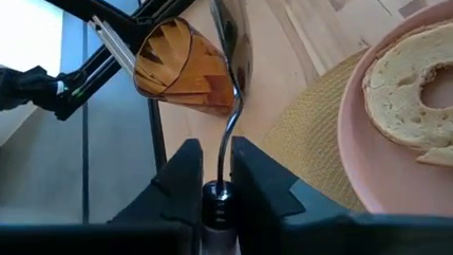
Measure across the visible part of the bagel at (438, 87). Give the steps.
True span ≈ 10.7 cm
Opposite edges: (438, 23), (438, 164)
Span in pixels = 164 - 23 = 141 px
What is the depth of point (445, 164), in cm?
22.9
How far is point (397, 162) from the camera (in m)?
0.263
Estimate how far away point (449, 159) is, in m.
0.228
